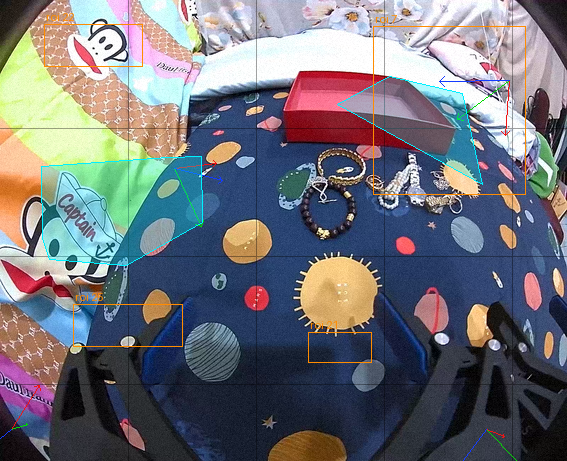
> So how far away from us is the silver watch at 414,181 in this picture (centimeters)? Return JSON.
{"estimate_cm": 21.9}
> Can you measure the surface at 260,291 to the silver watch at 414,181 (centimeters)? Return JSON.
{"estimate_cm": 20.9}
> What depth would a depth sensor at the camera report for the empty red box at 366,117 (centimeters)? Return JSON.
{"estimate_cm": 23.1}
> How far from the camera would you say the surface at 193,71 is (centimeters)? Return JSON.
{"estimate_cm": 49.3}
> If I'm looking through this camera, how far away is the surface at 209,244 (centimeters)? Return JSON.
{"estimate_cm": 20.0}
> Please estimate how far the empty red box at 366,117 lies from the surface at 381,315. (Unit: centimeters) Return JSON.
{"estimate_cm": 23.3}
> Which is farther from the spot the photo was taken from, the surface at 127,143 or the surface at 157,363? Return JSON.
{"estimate": "surface at 127,143"}
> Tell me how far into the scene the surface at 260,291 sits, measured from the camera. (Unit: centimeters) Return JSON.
{"estimate_cm": 16.9}
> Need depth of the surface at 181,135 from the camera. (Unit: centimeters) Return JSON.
{"estimate_cm": 39.3}
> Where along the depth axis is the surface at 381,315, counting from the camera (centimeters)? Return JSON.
{"estimate_cm": 10.0}
